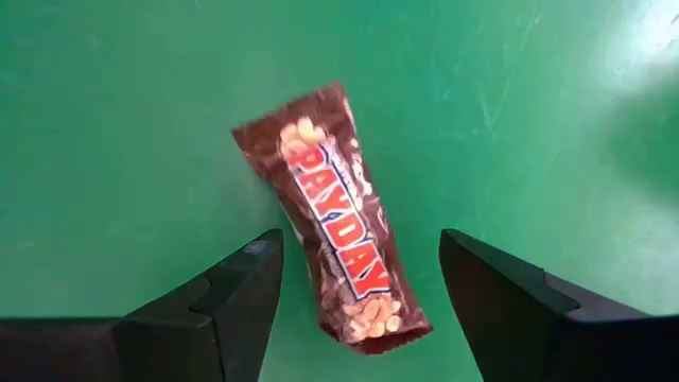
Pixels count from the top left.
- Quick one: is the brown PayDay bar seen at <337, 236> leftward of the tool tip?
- yes
